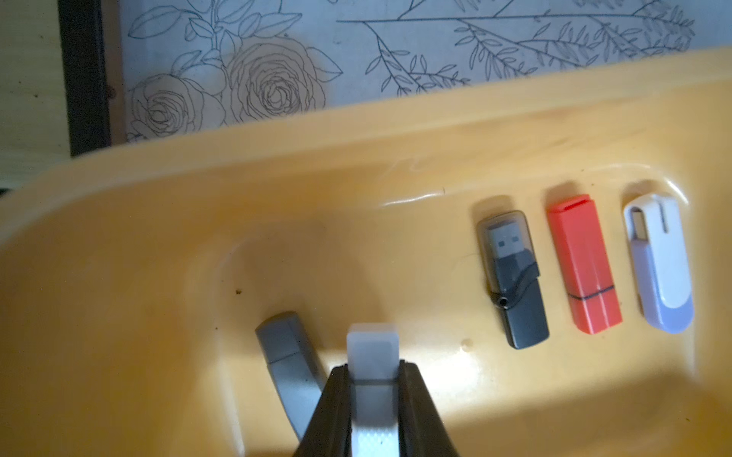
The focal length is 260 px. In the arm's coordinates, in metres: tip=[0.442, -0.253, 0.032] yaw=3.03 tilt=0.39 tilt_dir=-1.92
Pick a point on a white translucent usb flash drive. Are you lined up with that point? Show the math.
White translucent usb flash drive: at (372, 347)
Going straight down, the gripper lands at: (368, 373)
Offset right in the picture ~ 0.001 m
Offset up in the picture ~ 0.013 m
Picture right, in the arm's axes = (cos(yaw), sin(yaw)) = (cos(3.03), sin(3.03)) = (-0.994, 0.111)
Picture up, in the arm's axes = (-sin(yaw), cos(yaw)) = (-0.111, -0.994)
Move = offset right * picture right + offset up * picture up = 0.001 * (-0.994, 0.111) + 0.013 * (-0.111, -0.994) = (-0.002, -0.013) m
Goal = tip + move = (0.442, -0.253) + (-0.002, -0.013) = (0.440, -0.266) m
Length of the move = sqrt((-0.002)**2 + (-0.013)**2) = 0.013 m
Lined up (within 0.02 m)? 0.013 < 0.02, so yes
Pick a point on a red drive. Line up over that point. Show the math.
Red drive: at (583, 266)
Going straight down, the gripper lands at: (368, 373)
Offset right in the picture ~ 0.088 m
Offset up in the picture ~ 0.035 m
Picture right, in the arm's axes = (cos(yaw), sin(yaw)) = (cos(3.03), sin(3.03)) = (-0.994, 0.111)
Picture up, in the arm's axes = (-sin(yaw), cos(yaw)) = (-0.111, -0.994)
Move = offset right * picture right + offset up * picture up = 0.088 * (-0.994, 0.111) + 0.035 * (-0.111, -0.994) = (-0.091, -0.025) m
Goal = tip + move = (0.442, -0.253) + (-0.091, -0.025) = (0.351, -0.278) m
Length of the move = sqrt((-0.091)**2 + (-0.025)**2) = 0.094 m
Already lined up (within 0.02 m)? 0.094 >= 0.02, so no
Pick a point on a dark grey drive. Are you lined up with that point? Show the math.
Dark grey drive: at (515, 284)
Going straight down, the gripper lands at: (368, 373)
Offset right in the picture ~ 0.060 m
Offset up in the picture ~ 0.028 m
Picture right, in the arm's axes = (cos(yaw), sin(yaw)) = (cos(3.03), sin(3.03)) = (-0.994, 0.111)
Picture up, in the arm's axes = (-sin(yaw), cos(yaw)) = (-0.111, -0.994)
Move = offset right * picture right + offset up * picture up = 0.060 * (-0.994, 0.111) + 0.028 * (-0.111, -0.994) = (-0.063, -0.021) m
Goal = tip + move = (0.442, -0.253) + (-0.063, -0.021) = (0.379, -0.274) m
Length of the move = sqrt((-0.063)**2 + (-0.021)**2) = 0.066 m
Lined up (within 0.02 m)? 0.066 >= 0.02, so no
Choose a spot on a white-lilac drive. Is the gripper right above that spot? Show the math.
White-lilac drive: at (660, 261)
Going straight down, the gripper lands at: (368, 373)
Offset right in the picture ~ 0.121 m
Offset up in the picture ~ 0.037 m
Picture right, in the arm's axes = (cos(yaw), sin(yaw)) = (cos(3.03), sin(3.03)) = (-0.994, 0.111)
Picture up, in the arm's axes = (-sin(yaw), cos(yaw)) = (-0.111, -0.994)
Move = offset right * picture right + offset up * picture up = 0.121 * (-0.994, 0.111) + 0.037 * (-0.111, -0.994) = (-0.124, -0.023) m
Goal = tip + move = (0.442, -0.253) + (-0.124, -0.023) = (0.318, -0.276) m
Length of the move = sqrt((-0.124)**2 + (-0.023)**2) = 0.126 m
Lined up (within 0.02 m)? 0.126 >= 0.02, so no
